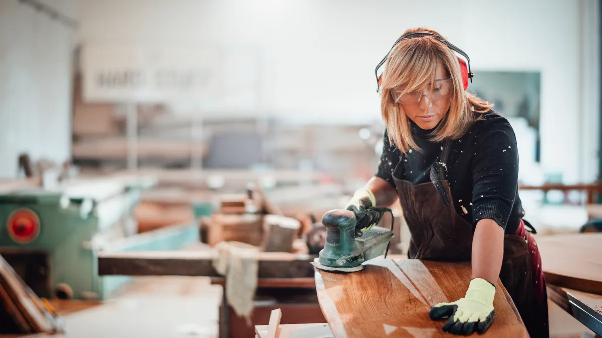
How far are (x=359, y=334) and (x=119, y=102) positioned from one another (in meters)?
7.18

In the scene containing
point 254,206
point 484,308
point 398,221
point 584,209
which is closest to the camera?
point 484,308

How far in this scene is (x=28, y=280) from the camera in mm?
4113

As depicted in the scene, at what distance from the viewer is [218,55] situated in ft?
24.8

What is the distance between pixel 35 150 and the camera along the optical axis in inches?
251

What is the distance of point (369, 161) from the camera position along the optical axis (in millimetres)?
7840

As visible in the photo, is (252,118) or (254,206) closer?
(254,206)

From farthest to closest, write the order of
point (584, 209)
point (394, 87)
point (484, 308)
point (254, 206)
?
point (584, 209)
point (254, 206)
point (394, 87)
point (484, 308)

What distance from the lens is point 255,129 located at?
7.68m

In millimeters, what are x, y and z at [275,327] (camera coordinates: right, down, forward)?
(-81, 497, 1514)

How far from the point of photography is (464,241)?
169 cm

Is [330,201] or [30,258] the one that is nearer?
[30,258]

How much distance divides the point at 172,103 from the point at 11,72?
234cm

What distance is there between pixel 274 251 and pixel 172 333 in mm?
1078

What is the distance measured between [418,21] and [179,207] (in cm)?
481

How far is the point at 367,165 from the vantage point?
785 cm

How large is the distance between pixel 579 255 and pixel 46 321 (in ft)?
11.1

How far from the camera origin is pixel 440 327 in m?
1.22

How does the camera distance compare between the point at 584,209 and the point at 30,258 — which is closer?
the point at 30,258

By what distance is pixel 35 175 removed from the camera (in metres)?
5.96

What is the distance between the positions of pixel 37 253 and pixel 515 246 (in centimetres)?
389

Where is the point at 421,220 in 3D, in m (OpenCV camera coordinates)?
(0.44, 0.19, 1.77)

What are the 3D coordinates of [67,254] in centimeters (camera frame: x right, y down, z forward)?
(-199, 73, 412)
